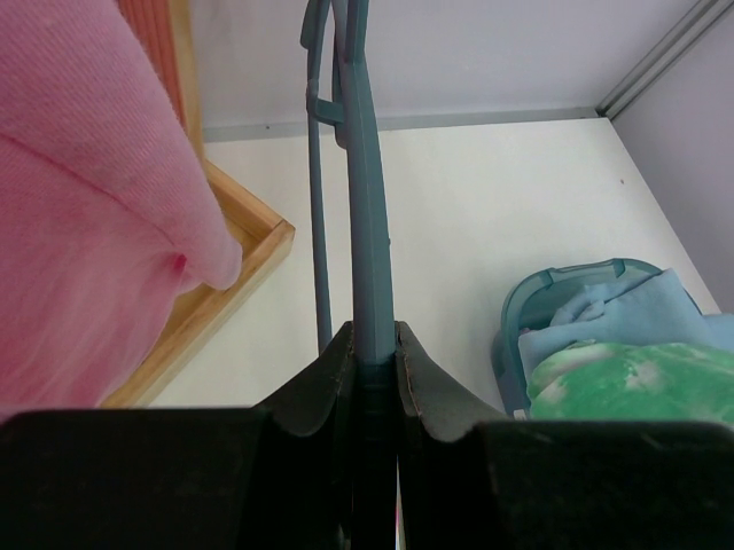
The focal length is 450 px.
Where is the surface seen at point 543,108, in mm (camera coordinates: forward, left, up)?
(698, -267, 263)

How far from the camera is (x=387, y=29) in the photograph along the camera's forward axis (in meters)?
0.48

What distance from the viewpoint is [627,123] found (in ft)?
2.38

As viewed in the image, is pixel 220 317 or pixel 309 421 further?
pixel 220 317

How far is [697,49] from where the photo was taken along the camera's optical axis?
618 mm

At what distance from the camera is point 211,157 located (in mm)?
496

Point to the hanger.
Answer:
(365, 172)

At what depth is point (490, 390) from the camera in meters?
0.47

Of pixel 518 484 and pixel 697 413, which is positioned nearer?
pixel 518 484

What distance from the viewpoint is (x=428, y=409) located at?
7.8 centimetres

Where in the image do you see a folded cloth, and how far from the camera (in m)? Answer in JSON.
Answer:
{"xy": [584, 316], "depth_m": 0.427}

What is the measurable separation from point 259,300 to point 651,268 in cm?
41.6

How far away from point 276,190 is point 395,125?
0.641 feet

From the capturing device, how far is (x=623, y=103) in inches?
28.32

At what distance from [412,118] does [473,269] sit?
0.23m

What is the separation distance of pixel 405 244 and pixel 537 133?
1.003 feet

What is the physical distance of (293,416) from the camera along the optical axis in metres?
0.07

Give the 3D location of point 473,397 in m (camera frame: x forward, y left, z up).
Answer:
(0.085, -0.019, -0.023)

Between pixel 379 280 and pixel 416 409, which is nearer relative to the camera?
pixel 416 409
